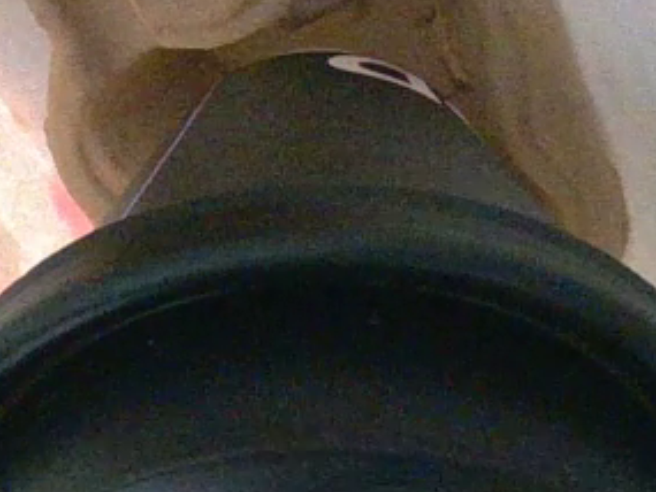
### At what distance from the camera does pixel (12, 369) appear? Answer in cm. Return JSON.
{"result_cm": 7.4}

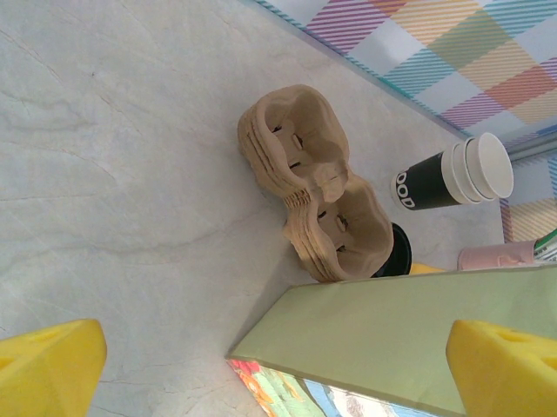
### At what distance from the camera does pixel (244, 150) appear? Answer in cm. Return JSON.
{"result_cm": 34.8}

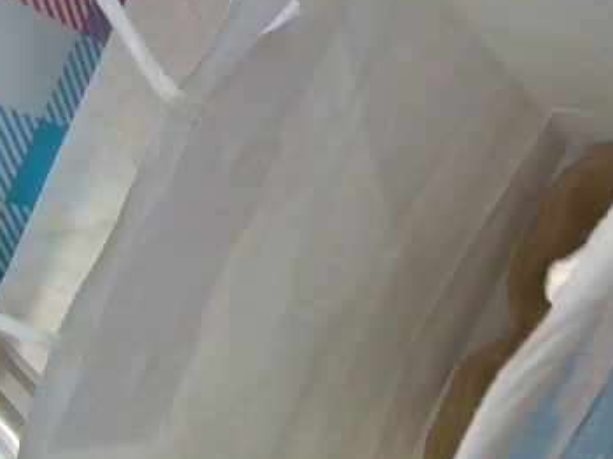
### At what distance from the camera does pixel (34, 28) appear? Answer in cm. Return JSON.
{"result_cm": 63.7}

